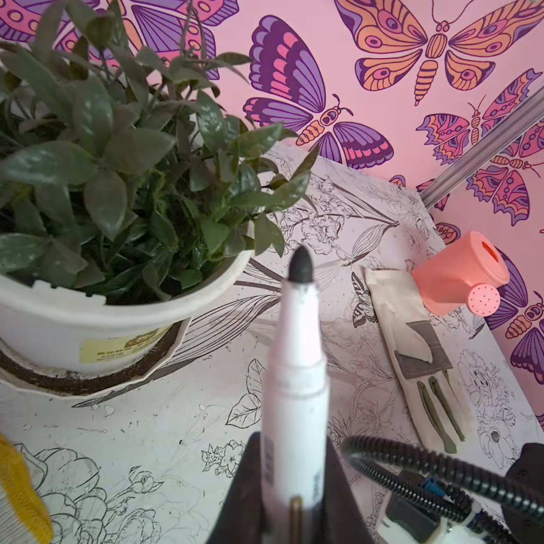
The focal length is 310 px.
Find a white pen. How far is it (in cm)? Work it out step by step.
Pixel: (289, 424)
Edge pixels: (263, 402), (328, 404)
Size in the image = sqrt((328 - 263)^2 + (404 - 402)^2) = 65 px
True size: about 1.3 cm
Distance from the camera = focal length * true size / size in the image = 310 * 1.3 / 65 = 6.2 cm
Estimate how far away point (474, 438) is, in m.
0.454
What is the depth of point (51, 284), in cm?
12.6
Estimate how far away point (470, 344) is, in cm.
57.7
